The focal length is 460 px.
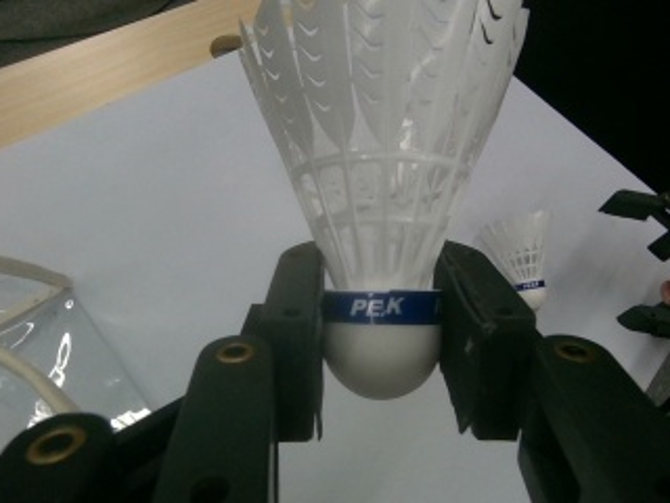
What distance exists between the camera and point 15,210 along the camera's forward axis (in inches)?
13.50

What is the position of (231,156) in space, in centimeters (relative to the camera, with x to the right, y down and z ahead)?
(-9.3, -8.5, 40.5)

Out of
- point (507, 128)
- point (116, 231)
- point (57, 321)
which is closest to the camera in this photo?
point (57, 321)

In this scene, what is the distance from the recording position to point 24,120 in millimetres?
397

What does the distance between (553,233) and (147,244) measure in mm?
371

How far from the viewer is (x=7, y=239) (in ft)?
1.093

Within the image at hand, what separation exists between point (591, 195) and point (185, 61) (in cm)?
44.7

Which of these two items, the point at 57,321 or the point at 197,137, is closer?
the point at 57,321

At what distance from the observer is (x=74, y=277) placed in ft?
1.088

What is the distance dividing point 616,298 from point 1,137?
0.569m

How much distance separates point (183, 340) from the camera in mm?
328

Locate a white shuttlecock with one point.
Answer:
[384, 200]

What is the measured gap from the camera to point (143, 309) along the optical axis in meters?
0.332

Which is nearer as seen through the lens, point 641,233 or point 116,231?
point 116,231

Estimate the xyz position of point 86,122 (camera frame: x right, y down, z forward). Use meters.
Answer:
(-0.213, -0.111, 0.388)

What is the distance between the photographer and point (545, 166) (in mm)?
481

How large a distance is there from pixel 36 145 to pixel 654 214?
0.497 meters

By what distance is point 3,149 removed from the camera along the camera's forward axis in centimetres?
36.1
